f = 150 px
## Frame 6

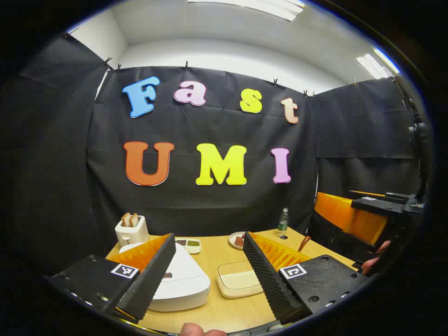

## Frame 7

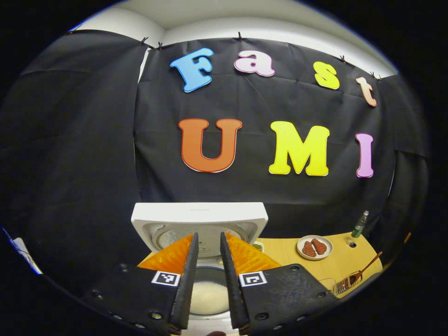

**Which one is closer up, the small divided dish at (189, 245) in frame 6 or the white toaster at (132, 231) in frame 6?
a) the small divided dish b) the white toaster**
b

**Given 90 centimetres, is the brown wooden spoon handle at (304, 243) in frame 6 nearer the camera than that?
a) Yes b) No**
a

